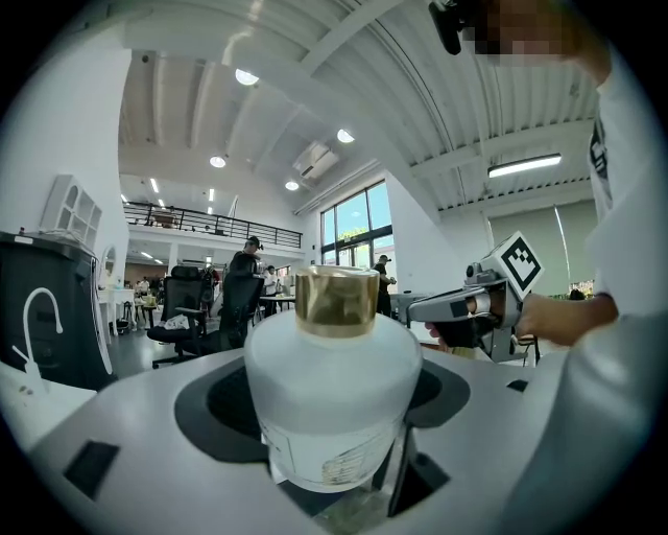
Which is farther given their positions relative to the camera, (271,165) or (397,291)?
(271,165)

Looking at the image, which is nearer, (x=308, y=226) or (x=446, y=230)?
(x=446, y=230)

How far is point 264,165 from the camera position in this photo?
4910 mm

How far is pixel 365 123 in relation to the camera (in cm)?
114.5

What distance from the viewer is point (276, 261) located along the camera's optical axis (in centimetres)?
646.4

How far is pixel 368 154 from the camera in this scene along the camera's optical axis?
13.449ft

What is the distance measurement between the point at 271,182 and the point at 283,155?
59.91 inches

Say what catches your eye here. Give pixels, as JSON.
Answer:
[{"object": "bottle", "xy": [334, 388]}]

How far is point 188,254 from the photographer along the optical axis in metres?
4.163

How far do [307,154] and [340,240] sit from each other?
3.085 metres

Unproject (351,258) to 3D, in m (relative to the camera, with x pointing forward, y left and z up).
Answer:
(5.297, -0.670, 0.336)

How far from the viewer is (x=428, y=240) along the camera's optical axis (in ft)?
10.748

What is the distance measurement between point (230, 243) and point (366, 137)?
207.44 inches

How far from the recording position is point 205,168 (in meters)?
4.018

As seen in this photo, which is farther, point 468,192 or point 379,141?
point 468,192

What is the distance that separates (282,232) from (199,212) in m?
3.168

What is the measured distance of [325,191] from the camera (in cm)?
524.6

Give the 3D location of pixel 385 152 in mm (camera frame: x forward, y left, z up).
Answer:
(1459, -601, 1293)
